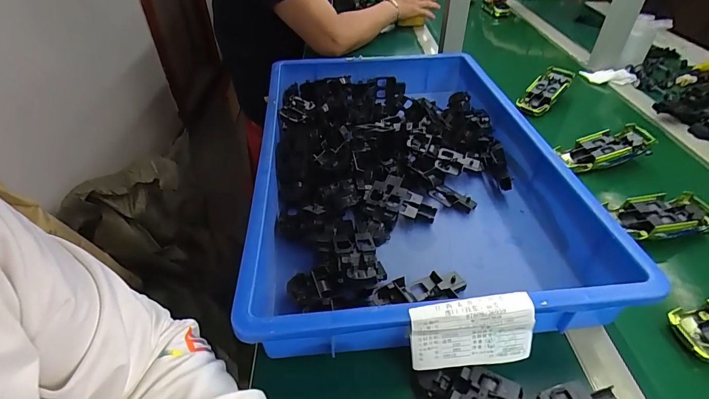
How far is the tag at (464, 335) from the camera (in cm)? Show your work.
Opposite edges: (409, 336), (535, 323)
Physical span ≈ 10.5 cm
Apparent span = √((535 - 409)² + (336 - 323)²) = 127 px
Focal length ≈ 380 px
Distance from the camera = focal length × physical span / apparent span = 380 × 10.5 / 127 = 31.4 cm
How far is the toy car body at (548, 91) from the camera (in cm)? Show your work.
Opposite edges: (563, 68), (525, 113)
Physical span ≈ 11.4 cm
Apparent span = √((563 - 525)² + (113 - 68)²) = 59 px
Distance from the camera = focal length × physical span / apparent span = 380 × 11.4 / 59 = 73.4 cm
